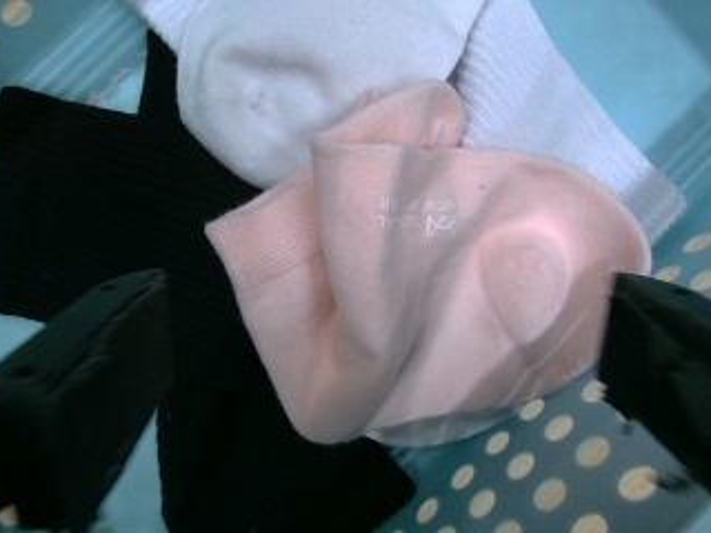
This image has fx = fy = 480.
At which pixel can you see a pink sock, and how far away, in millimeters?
(425,300), 138 mm
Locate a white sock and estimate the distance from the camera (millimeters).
(314,67), 134 mm
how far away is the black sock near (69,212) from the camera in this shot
around 148 mm
